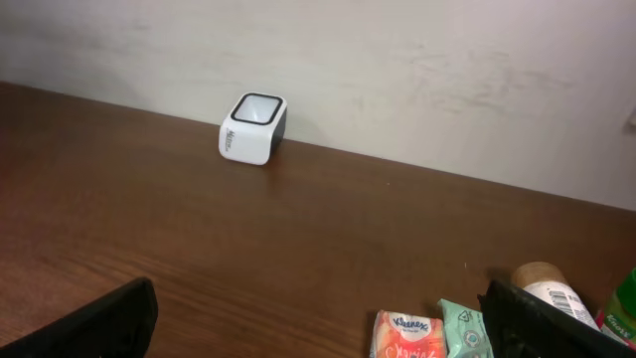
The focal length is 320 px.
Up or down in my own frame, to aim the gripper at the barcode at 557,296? down
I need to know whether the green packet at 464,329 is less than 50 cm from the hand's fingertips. yep
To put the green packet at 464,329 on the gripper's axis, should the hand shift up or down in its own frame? down
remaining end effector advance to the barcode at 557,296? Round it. 14 cm
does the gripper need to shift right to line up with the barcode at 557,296 yep
